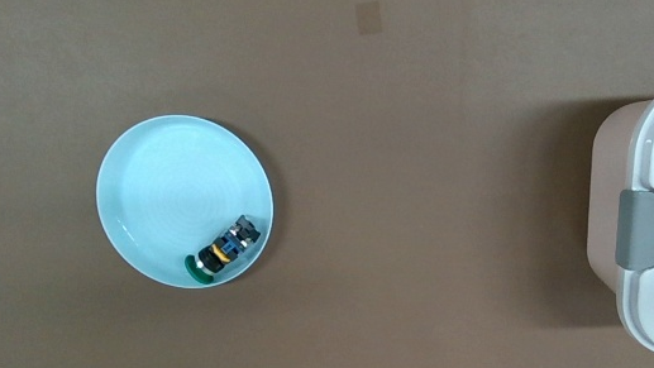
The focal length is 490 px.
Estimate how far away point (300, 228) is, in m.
0.539
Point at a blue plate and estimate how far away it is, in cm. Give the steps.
Location: (177, 177)
Endpoints: (120, 137), (248, 265)
Size in the image = sqrt((248 - 120)^2 + (265 - 137)^2) = 181 px
True size ≈ 18.5 cm
Distance = focal length * true size / size in the image = 490 * 18.5 / 181 = 50.1 cm
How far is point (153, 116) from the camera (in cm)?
50.8
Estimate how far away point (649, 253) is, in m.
0.389
